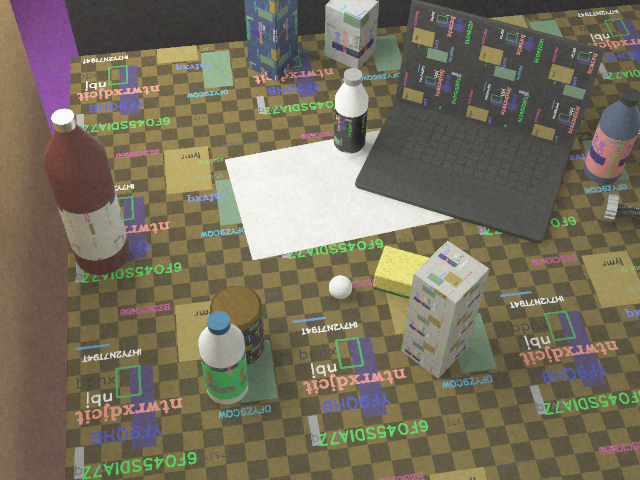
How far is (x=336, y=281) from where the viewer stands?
142.5cm

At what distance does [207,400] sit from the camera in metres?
1.338

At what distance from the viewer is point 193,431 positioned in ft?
4.294

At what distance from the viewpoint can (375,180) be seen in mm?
1580

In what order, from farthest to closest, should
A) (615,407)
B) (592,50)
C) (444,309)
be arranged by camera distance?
(592,50) → (615,407) → (444,309)

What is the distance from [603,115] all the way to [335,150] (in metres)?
0.455

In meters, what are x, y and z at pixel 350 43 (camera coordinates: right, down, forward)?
(0.057, -0.368, 1.725)

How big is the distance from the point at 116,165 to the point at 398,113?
0.513 meters

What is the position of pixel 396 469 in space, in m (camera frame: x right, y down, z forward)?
(0.106, 0.318, 1.278)

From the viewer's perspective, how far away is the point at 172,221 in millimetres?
1537

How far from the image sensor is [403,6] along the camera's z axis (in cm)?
200.3

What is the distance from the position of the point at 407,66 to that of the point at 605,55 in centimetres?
43.2

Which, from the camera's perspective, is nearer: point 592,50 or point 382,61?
point 592,50

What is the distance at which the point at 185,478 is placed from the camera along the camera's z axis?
49.86 inches

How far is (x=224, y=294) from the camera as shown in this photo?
1.318 metres

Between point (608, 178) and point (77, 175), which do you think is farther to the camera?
point (608, 178)

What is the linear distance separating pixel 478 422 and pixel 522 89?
0.599 m
